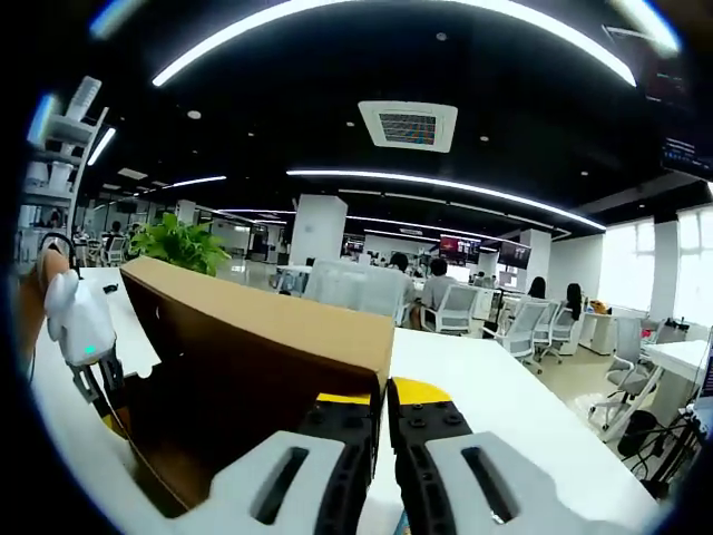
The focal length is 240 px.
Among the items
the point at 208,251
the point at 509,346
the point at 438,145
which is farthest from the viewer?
the point at 438,145

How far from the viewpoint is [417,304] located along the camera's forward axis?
9.615ft

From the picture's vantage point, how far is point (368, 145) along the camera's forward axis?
2.958 m

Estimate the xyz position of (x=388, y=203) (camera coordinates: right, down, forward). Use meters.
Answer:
(0.292, -1.352, 4.496)

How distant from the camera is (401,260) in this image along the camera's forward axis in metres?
2.946

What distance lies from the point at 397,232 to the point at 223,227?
3.683m

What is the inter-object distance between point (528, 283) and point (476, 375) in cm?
487.9

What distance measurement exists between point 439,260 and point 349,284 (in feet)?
6.441

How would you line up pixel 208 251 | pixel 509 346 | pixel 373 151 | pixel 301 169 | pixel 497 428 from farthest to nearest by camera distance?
pixel 301 169 > pixel 373 151 > pixel 509 346 > pixel 208 251 > pixel 497 428

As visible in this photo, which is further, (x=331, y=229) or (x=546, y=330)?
(x=331, y=229)

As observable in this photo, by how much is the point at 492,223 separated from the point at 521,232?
2.825 feet

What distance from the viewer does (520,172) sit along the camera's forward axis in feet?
9.048

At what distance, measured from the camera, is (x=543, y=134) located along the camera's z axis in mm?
1814

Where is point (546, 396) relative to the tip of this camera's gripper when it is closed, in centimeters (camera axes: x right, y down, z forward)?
(43.6, 26.6, 29.2)

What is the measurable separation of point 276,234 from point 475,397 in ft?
15.389

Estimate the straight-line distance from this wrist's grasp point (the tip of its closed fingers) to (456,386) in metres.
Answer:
0.480

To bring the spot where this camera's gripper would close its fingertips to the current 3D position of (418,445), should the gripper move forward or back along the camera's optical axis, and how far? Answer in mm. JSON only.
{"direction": "back", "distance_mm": 71}

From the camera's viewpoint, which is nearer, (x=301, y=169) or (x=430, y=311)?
(x=430, y=311)

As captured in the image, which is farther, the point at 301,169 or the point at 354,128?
the point at 301,169

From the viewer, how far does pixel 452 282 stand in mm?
2523

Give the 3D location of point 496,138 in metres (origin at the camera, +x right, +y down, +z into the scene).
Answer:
(1.489, -1.617, 2.230)

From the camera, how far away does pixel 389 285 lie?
1115 millimetres

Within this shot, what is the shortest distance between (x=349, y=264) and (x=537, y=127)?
2.562m

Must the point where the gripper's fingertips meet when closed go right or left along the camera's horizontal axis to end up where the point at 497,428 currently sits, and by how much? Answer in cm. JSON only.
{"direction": "right", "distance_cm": 22.1}

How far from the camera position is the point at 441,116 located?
6.298ft

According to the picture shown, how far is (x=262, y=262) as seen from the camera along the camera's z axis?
4382mm

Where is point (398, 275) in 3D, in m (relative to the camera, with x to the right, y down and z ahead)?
(0.119, 0.019, 1.128)
